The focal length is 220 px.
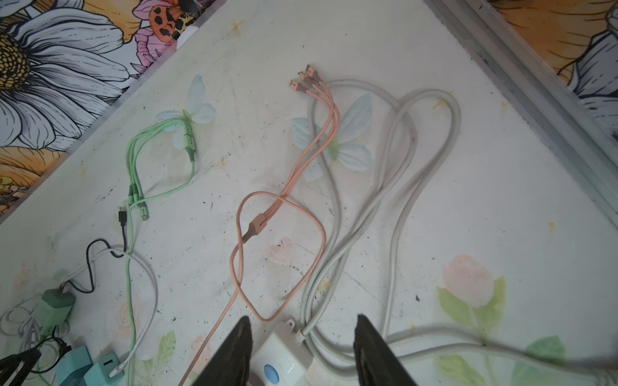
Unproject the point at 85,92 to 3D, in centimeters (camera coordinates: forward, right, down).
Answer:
(39.0, -39.3, -19.0)

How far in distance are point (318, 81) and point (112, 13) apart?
1.082ft

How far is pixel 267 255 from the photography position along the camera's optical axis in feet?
0.91

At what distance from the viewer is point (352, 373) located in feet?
0.77

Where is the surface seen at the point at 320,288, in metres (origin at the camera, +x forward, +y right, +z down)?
(0.254, 0.020, 0.093)

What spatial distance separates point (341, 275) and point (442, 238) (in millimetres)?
111

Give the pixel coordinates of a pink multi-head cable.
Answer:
[257, 227]

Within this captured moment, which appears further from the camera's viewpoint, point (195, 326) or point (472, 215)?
point (195, 326)

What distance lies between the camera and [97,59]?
1.178 feet

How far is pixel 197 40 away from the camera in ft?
1.15

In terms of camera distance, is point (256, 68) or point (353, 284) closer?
point (353, 284)

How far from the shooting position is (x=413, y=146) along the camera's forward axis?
0.23m

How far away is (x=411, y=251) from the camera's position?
228 mm

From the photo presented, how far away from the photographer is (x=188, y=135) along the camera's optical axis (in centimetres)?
32.2

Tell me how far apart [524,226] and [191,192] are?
0.40 meters

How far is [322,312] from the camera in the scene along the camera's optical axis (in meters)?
0.24

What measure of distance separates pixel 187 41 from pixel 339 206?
0.36 m
